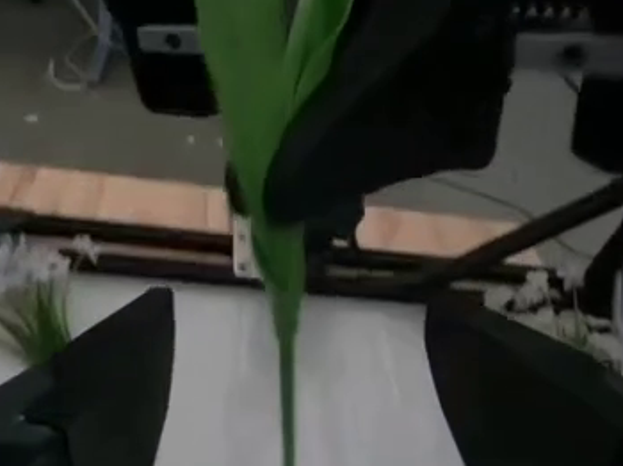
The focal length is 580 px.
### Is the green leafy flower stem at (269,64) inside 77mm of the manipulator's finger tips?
yes

